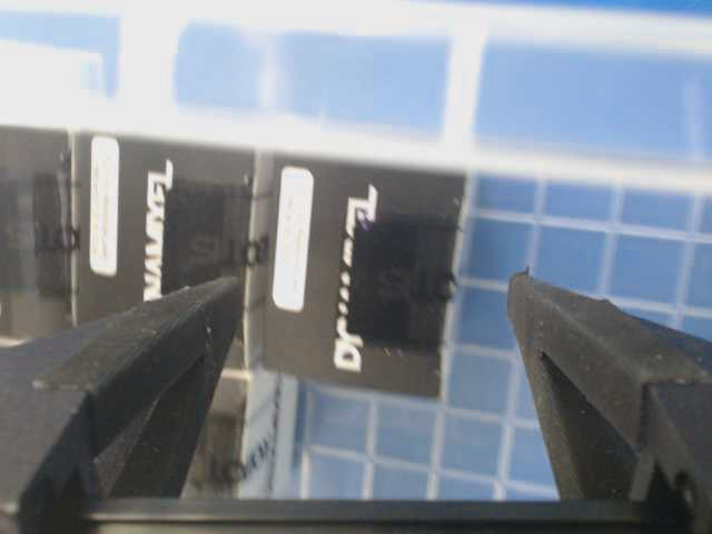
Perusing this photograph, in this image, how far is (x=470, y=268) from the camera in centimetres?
22.3

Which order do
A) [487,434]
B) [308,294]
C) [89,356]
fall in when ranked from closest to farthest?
1. [89,356]
2. [308,294]
3. [487,434]

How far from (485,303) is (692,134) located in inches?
2.97

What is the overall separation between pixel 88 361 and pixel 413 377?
0.100m

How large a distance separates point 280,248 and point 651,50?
0.113 m

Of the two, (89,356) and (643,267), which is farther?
(643,267)

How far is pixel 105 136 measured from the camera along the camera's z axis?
0.599 feet

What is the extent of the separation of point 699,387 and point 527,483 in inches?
6.33

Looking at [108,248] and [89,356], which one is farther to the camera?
[108,248]

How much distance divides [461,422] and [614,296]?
63mm

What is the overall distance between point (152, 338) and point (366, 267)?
0.080m

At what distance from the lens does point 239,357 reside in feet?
0.622

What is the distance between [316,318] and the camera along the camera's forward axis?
0.602 ft

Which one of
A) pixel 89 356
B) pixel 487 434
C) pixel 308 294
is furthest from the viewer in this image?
pixel 487 434

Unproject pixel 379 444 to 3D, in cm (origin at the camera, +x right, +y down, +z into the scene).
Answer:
(1.0, 5.6, 24.4)

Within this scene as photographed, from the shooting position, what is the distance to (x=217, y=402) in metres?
0.192

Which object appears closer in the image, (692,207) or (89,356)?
(89,356)

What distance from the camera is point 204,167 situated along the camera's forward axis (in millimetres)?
178

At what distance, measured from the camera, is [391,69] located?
20.4cm

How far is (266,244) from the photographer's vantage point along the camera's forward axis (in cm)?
18.6

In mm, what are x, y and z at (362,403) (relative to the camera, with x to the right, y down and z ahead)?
(4, 42, 242)

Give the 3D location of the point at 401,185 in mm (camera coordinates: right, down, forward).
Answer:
(12, -22, 172)

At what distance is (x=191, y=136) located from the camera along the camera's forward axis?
0.181 metres
